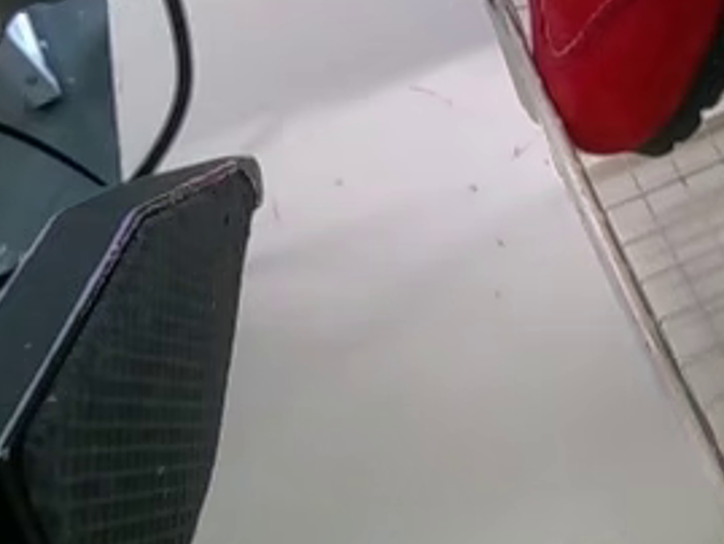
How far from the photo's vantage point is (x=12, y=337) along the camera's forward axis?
0.071 m

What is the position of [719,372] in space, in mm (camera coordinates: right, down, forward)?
(108, 31, 307)

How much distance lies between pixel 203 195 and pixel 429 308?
0.263 m

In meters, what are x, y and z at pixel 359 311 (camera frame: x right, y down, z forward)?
(0.001, 0.013, 0.362)

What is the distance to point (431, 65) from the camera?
1.349 feet

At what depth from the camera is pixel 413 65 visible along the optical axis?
41.4 cm

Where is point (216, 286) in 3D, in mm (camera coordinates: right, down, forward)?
(-12, 1, 95)

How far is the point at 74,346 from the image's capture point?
0.070 metres

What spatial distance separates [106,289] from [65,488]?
1.3 cm

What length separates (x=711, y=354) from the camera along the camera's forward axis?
31.2cm

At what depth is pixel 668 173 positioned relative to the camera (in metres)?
0.351

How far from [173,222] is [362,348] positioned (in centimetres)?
27.0

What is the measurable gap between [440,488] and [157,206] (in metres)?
0.247

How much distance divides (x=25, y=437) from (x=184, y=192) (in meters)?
0.030

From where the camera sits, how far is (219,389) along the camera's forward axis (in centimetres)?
9.6

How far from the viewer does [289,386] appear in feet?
1.165

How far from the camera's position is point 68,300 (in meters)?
0.073
